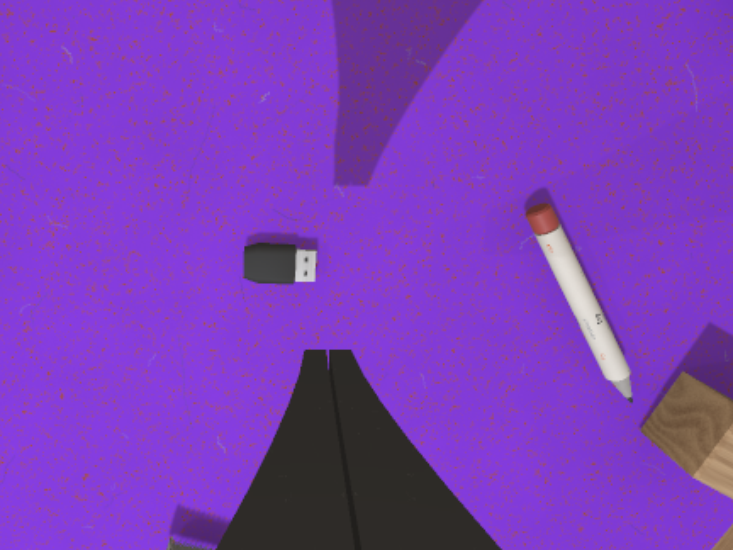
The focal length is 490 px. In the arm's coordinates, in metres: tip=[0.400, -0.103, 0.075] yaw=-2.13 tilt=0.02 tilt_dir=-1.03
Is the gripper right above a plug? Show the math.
Plug: pixel (279, 263)
Spot straight below the gripper: (317, 293)
Offset right in the picture ≈ -0.017 m
Offset up in the picture ≈ 0.016 m
Picture right, in the arm's axes = (cos(yaw), sin(yaw)) = (cos(-2.13), sin(-2.13)) = (-0.531, -0.848)
Picture up, in the arm's axes = (-sin(yaw), cos(yaw)) = (0.848, -0.531)
Move = offset right × picture right + offset up × picture up = -0.017 × (-0.531, -0.848) + 0.016 × (0.848, -0.531) = (0.023, 0.006) m
Target = tip + move = (0.400, -0.103) + (0.023, 0.006) = (0.423, -0.097) m
Length of the move = √(0.023² + 0.006²) = 0.024 m
Lined up (within 0.02 m)? 0.024 ≥ 0.02, so no
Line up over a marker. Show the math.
Marker: pixel (579, 296)
Spot straight below the gripper: (317, 293)
Offset right in the picture ≈ 0.114 m
Offset up in the picture ≈ 0.002 m
Picture right, in the arm's axes = (cos(yaw), sin(yaw)) = (cos(-2.13), sin(-2.13)) = (-0.531, -0.848)
Picture up, in the arm's axes = (-sin(yaw), cos(yaw)) = (0.848, -0.531)
Move = offset right × picture right + offset up × picture up = 0.114 × (-0.531, -0.848) + 0.002 × (0.848, -0.531) = (-0.059, -0.098) m
Target = tip + move = (0.400, -0.103) + (-0.059, -0.098) = (0.341, -0.201) m
Length of the move = √((-0.059)² + (-0.098)²) = 0.114 m
Lined up before the move (within 0.02 m)? 0.114 ≥ 0.02, so no
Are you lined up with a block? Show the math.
Block: pixel (723, 442)
Spot straight below the gripper: (317, 293)
Offset right in the picture ≈ 0.166 m
Offset up in the picture ≈ -0.053 m
Picture right, in the arm's axes = (cos(yaw), sin(yaw)) = (cos(-2.13), sin(-2.13)) = (-0.531, -0.848)
Picture up, in the arm's axes = (-sin(yaw), cos(yaw)) = (0.848, -0.531)
Move = offset right × picture right + offset up × picture up = 0.166 × (-0.531, -0.848) + (-0.053) × (0.848, -0.531) = (-0.133, -0.113) m
Target = tip + move = (0.400, -0.103) + (-0.133, -0.113) = (0.267, -0.216) m
Length of the move = √((-0.133)² + (-0.113)²) = 0.175 m
Lined up (within 0.02 m)? 0.175 ≥ 0.02, so no
